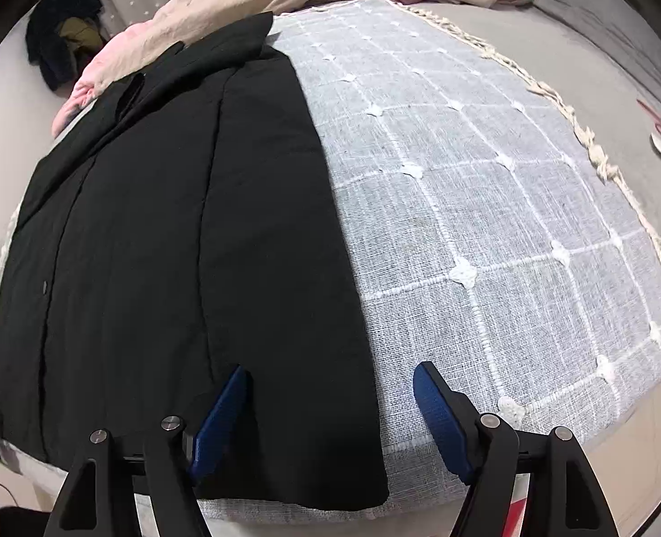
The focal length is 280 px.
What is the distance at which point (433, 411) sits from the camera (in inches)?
3.39

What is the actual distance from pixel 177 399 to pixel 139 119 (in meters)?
0.375

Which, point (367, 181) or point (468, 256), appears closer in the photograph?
point (468, 256)

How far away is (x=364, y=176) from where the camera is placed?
0.556ft

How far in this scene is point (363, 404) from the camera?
0.104m

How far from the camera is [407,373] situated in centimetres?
11.3

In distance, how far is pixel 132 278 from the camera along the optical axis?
0.150m

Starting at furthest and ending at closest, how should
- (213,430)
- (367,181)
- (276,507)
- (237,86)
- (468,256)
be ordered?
(237,86) > (367,181) > (468,256) > (276,507) > (213,430)

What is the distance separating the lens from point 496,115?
0.182m

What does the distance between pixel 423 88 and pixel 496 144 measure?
94 millimetres

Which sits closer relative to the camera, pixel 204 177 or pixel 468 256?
pixel 468 256

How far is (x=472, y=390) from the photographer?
0.104 meters

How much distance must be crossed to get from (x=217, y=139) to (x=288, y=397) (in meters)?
0.197

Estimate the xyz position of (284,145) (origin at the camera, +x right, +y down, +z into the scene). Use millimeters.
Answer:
(-32, -86, 179)

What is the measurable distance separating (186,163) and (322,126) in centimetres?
11.1

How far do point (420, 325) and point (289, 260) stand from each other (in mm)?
70

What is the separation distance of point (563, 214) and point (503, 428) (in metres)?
0.150

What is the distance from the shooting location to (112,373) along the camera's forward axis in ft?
0.405

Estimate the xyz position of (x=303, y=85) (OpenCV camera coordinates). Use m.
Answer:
(-0.027, -0.187, 0.239)

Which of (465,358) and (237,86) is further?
(237,86)

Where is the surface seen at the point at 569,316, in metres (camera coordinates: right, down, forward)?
(0.130, 0.023, 0.108)

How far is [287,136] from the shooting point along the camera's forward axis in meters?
0.183

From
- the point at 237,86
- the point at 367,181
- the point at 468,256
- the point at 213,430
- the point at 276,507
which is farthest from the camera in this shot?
the point at 237,86
